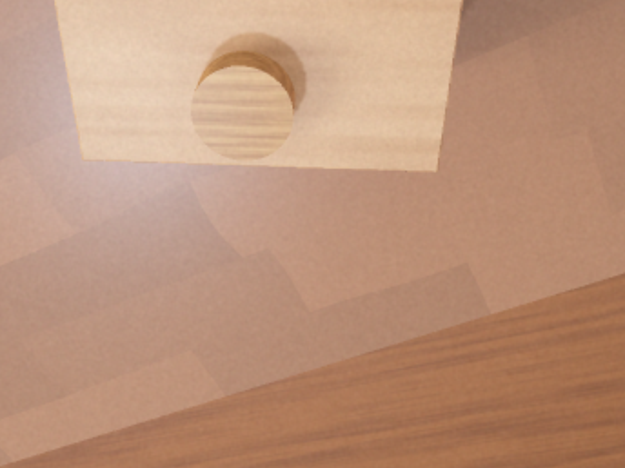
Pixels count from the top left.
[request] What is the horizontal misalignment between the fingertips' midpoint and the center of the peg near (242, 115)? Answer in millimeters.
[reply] About 13 mm.
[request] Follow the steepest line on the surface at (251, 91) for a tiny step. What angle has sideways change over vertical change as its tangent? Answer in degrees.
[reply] About 90 degrees.
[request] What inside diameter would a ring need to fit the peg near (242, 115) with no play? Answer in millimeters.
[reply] About 21 mm.
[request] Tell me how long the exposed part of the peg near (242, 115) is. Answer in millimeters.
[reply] About 8 mm.
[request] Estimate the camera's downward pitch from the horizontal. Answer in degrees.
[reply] About 55 degrees.
